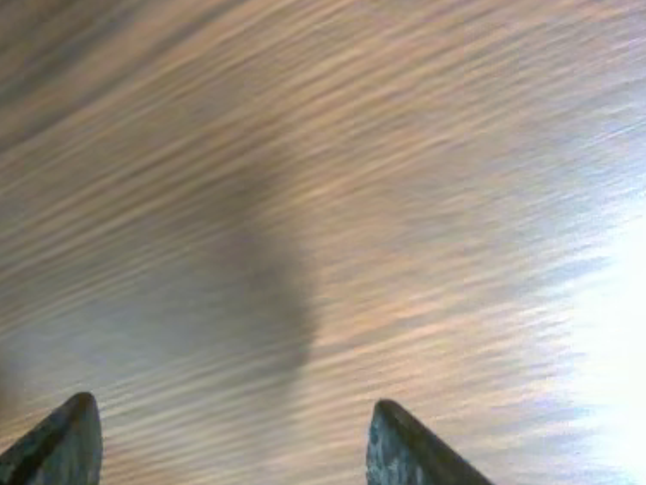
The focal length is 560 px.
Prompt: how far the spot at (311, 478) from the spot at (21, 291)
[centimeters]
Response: ~8.5 centimeters

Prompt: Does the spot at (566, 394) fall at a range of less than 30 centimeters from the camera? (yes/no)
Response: yes

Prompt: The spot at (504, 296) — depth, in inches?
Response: ~4.6 inches

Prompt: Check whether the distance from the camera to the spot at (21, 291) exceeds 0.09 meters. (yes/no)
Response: yes

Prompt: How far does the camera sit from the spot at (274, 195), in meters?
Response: ~0.119 meters

